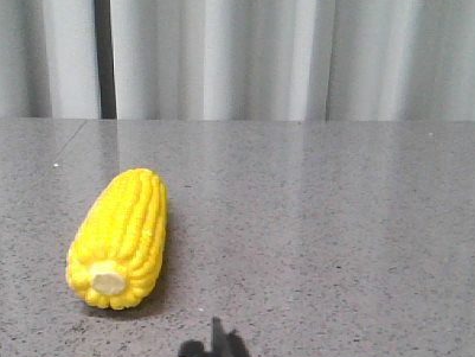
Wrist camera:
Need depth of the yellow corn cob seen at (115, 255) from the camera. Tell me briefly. Approximately 12 inches.
